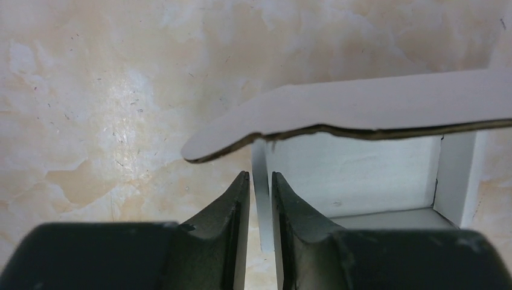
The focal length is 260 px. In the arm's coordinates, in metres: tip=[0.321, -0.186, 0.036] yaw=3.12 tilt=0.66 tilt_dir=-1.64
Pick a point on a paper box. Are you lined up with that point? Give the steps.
Paper box: pixel (375, 154)
Where the gripper would land, going straight down: (260, 176)
Gap right in the picture ≈ 0.077 m
Gap up in the picture ≈ 0.009 m
Picture right, in the arm's axes = (cos(yaw), sin(yaw)) = (cos(3.12), sin(3.12)) = (-1.000, 0.022)
Picture up, in the arm's axes = (-sin(yaw), cos(yaw)) = (-0.022, -1.000)
Move = gap right × picture right + gap up × picture up = 0.077 × (-1.000, 0.022) + 0.009 × (-0.022, -1.000) = (-0.077, -0.007) m
Target = tip + move = (0.321, -0.186) + (-0.077, -0.007) = (0.244, -0.193) m
Length of the move = √((-0.077)² + (-0.007)²) = 0.077 m
Lined up (within 0.02 m)? 0.077 ≥ 0.02, so no
